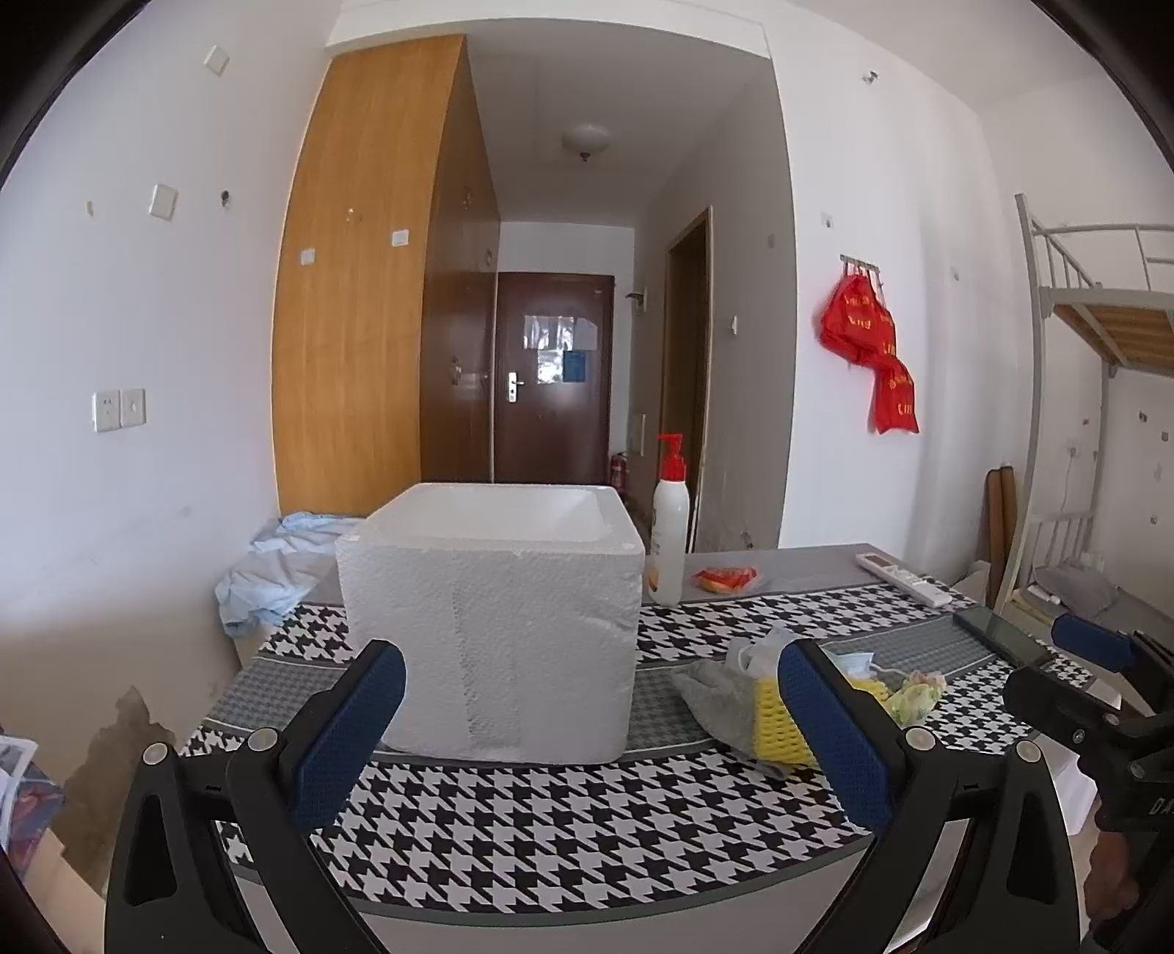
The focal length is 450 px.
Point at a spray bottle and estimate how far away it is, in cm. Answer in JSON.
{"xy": [670, 501], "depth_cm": 50.1}
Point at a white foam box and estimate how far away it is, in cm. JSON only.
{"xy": [503, 591], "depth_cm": 24.0}
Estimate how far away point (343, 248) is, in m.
1.201
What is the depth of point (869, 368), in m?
1.399
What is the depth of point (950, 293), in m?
1.385
